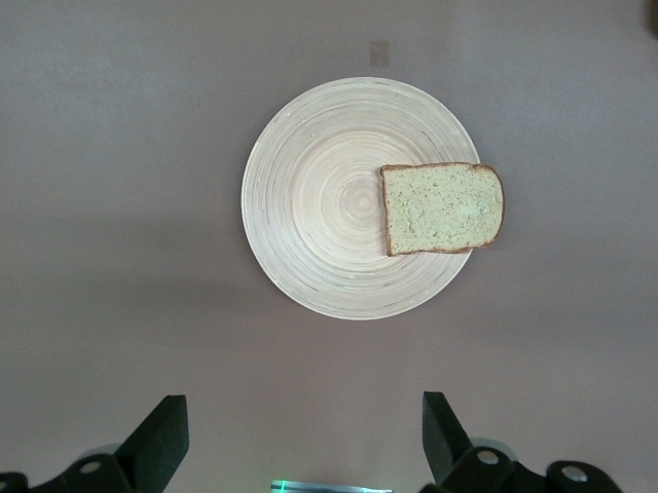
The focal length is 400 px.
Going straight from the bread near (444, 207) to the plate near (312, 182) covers 17.0 centimeters.
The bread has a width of 14.0 centimeters.
